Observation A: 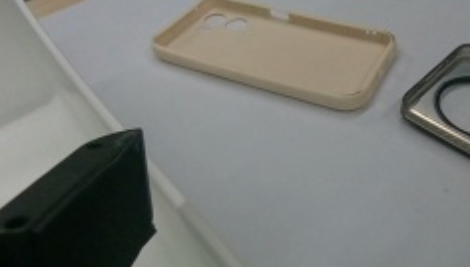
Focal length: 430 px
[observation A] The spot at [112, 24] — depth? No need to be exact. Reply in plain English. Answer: Looks like 15 inches.
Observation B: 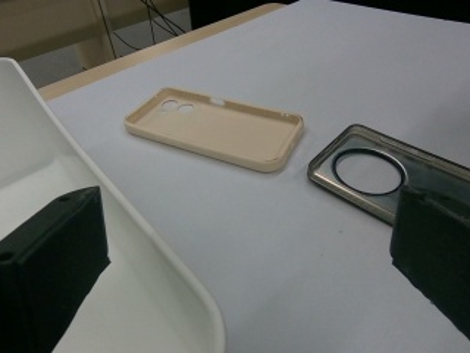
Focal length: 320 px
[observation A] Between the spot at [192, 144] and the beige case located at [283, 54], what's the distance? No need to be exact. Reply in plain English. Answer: Best guess: 4 inches.
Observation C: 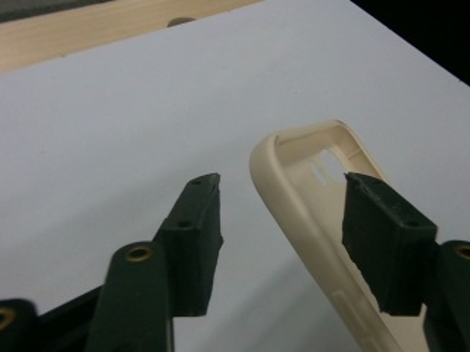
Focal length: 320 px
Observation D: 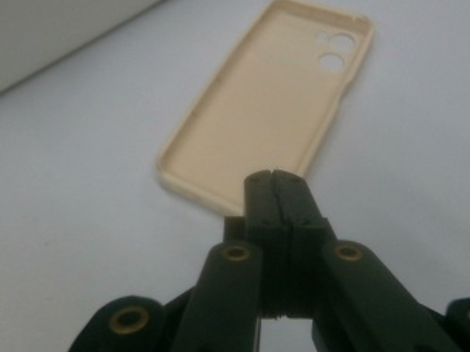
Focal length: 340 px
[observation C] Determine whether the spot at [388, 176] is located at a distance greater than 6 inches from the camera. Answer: yes
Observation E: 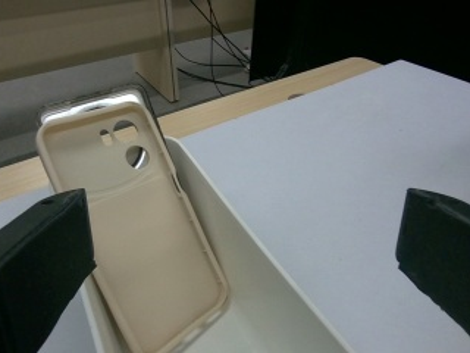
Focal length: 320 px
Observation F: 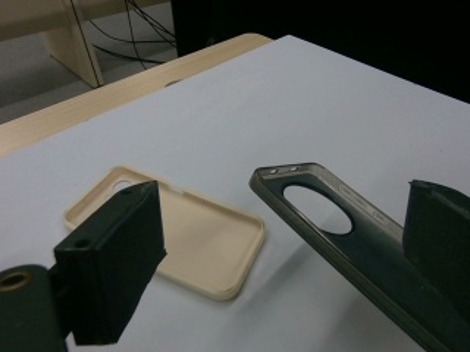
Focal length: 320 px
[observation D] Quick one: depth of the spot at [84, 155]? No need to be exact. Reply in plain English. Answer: Its depth is about 8 inches.
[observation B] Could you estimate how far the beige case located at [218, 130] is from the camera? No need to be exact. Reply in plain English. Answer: The camera is 12 inches from the beige case located at [218, 130].
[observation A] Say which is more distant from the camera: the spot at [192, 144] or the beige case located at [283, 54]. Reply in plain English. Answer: The beige case located at [283, 54] is the farther one.
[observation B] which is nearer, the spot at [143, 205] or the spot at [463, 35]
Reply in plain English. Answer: That's the spot at [143, 205].
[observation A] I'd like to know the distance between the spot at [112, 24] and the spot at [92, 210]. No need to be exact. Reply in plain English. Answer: My estimate is 13 inches.
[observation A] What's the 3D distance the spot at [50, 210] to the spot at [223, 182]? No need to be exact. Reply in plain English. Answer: I'd say 6 inches.
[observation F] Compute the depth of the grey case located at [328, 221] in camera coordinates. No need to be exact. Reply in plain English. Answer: 11 inches.
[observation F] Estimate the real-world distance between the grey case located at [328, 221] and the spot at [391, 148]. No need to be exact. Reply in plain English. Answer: About 6 inches apart.
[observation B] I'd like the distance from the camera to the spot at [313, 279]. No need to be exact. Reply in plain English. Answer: The depth is 8 inches.
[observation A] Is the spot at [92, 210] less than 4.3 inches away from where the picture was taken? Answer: yes
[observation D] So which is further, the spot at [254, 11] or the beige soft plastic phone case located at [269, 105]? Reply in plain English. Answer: The spot at [254, 11], it's more distant.
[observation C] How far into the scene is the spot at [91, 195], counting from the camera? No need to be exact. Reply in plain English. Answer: Its depth is about 9 inches.
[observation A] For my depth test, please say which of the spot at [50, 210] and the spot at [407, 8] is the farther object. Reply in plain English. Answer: The spot at [407, 8] is further away.
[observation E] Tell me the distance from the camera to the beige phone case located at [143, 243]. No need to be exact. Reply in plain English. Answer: Around 9 inches.
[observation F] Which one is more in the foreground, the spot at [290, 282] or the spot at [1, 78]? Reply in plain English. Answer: The spot at [290, 282] is in front.
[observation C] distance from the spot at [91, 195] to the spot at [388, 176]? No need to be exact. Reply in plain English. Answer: They're about 10 inches apart.
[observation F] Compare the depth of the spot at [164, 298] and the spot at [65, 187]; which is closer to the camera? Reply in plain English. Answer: The spot at [164, 298] is closer.
